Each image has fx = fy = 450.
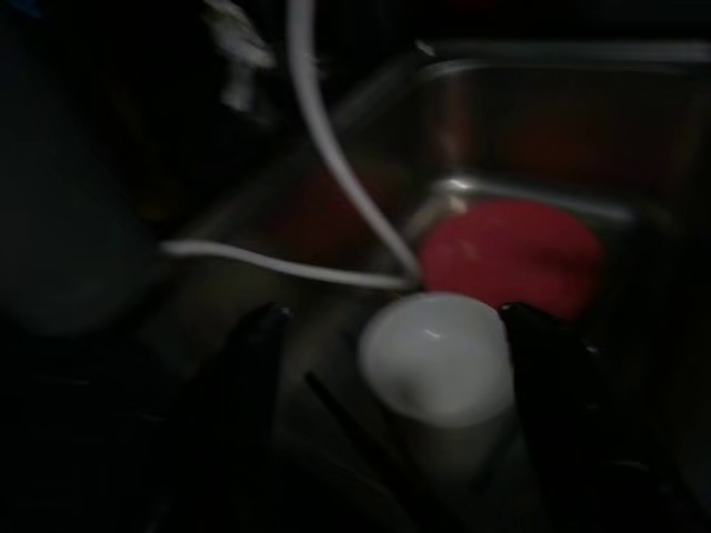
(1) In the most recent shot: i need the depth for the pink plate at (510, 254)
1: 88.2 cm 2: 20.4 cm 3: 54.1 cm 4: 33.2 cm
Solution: 3
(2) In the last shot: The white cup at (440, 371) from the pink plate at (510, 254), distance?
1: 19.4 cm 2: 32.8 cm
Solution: 1
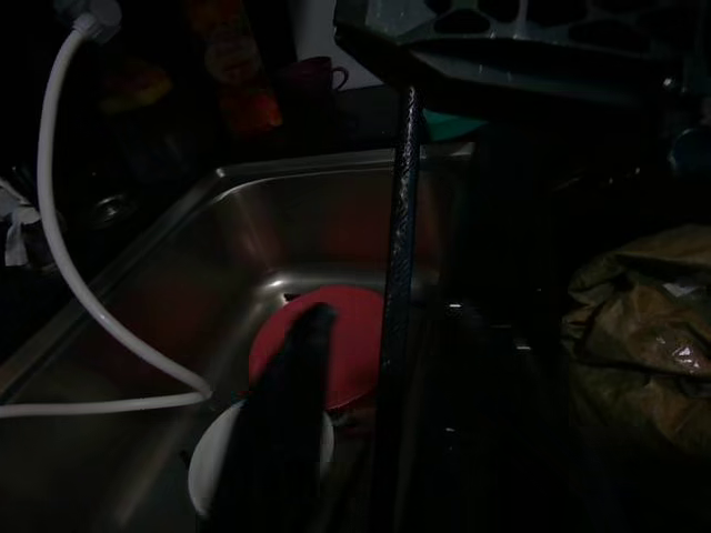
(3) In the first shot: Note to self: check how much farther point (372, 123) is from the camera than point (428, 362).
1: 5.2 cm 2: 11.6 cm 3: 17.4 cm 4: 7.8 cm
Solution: 4
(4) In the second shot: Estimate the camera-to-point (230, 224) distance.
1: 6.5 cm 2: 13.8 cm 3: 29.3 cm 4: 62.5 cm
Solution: 4
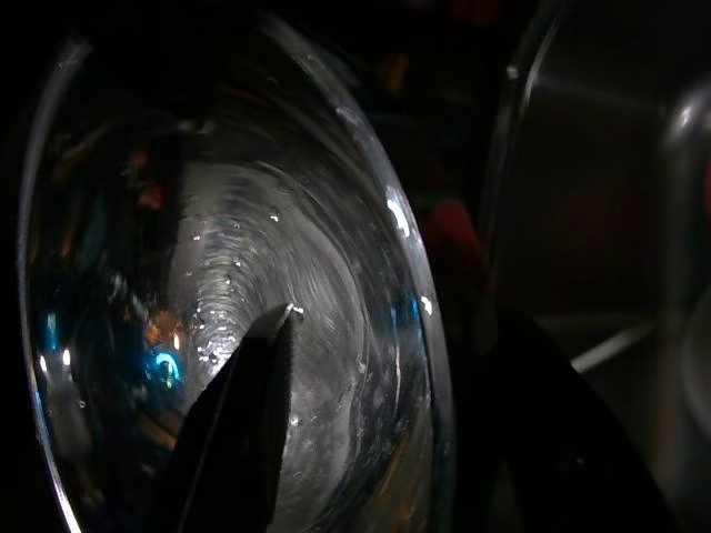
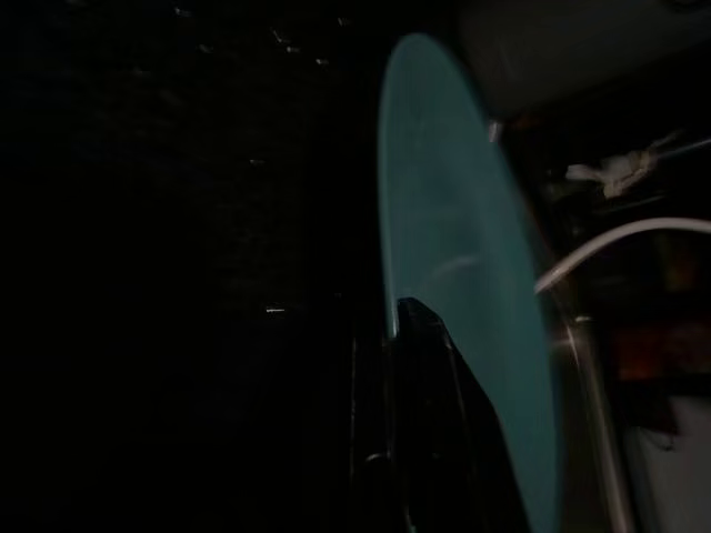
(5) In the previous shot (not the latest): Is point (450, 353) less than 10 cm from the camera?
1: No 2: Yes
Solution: 2
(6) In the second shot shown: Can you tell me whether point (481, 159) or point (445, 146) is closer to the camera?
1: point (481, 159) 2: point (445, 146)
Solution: 1
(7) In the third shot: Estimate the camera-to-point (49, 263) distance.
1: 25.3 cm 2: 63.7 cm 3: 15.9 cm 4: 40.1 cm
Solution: 3
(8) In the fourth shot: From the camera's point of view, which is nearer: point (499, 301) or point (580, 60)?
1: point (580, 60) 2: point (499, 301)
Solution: 2
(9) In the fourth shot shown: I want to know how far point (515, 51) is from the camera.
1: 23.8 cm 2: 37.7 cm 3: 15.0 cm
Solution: 2
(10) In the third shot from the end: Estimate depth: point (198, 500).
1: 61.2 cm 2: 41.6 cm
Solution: 2
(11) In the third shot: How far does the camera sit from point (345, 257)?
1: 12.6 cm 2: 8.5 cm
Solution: 1
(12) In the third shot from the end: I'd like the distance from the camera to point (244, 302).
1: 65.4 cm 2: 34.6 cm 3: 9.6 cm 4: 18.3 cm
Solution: 1
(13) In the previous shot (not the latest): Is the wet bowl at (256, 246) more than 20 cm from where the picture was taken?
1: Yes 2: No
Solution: 2
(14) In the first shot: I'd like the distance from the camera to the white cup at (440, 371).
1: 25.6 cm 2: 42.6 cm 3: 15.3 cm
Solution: 2
